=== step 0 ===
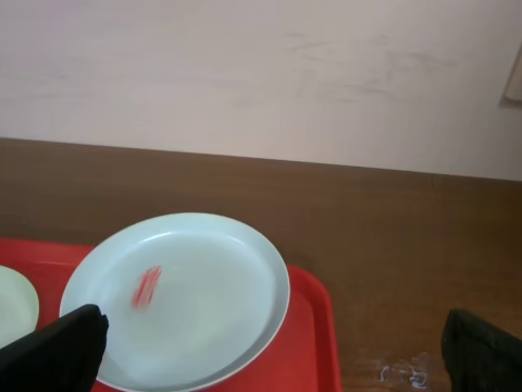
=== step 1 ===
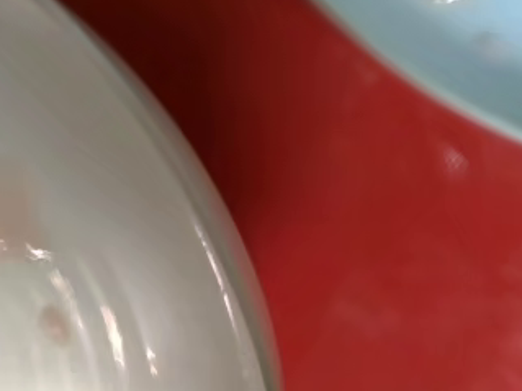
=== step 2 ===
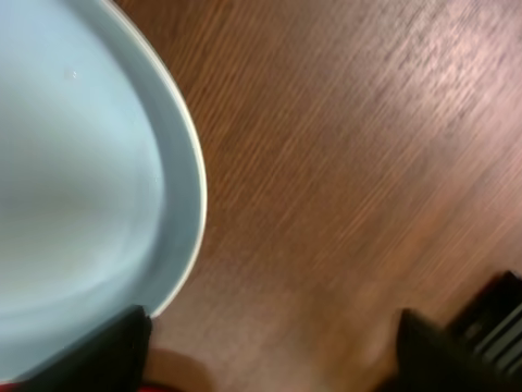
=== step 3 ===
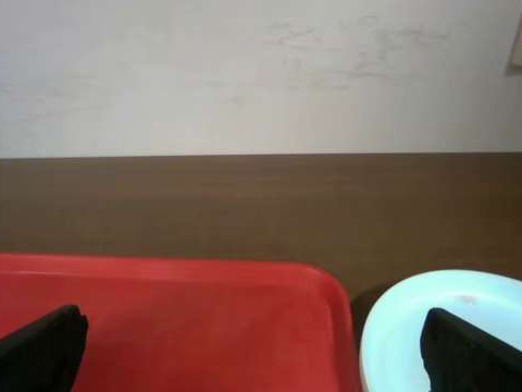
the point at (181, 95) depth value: 57.9cm
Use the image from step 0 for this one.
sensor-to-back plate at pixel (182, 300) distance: 31.1cm
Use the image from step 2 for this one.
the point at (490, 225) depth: 21.7cm
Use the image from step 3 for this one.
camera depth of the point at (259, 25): 52.0cm
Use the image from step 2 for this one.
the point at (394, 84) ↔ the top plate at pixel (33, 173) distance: 16.4cm
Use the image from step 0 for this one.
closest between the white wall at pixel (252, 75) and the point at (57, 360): The point at (57, 360)
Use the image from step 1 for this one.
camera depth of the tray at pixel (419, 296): 10.7cm
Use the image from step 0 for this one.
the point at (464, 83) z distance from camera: 51.9cm
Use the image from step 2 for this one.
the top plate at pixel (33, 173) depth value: 15.0cm
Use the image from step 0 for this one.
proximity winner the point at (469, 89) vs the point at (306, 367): The point at (306, 367)
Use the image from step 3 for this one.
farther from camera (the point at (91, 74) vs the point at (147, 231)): The point at (91, 74)
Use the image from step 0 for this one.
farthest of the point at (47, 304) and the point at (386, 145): The point at (386, 145)
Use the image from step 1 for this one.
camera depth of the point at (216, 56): 10.3cm
